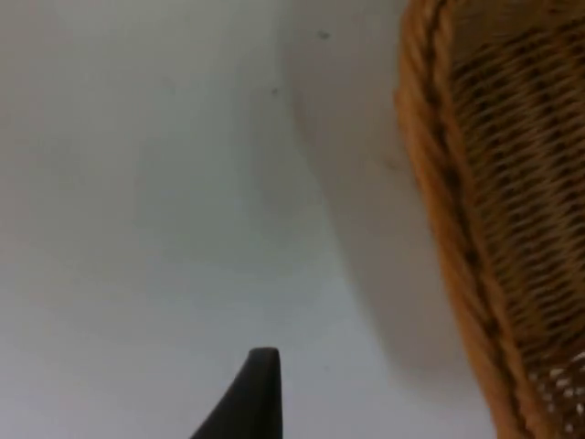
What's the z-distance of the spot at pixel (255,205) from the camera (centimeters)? 23.2 cm, roughly.
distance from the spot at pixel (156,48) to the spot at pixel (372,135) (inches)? About 3.8 in, straight-line.
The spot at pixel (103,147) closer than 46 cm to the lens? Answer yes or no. yes
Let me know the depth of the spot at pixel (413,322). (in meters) I'd say 0.253 m.
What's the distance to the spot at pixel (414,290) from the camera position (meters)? Approximately 0.253 m.
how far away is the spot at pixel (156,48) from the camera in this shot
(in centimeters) I'd say 22.0 cm.
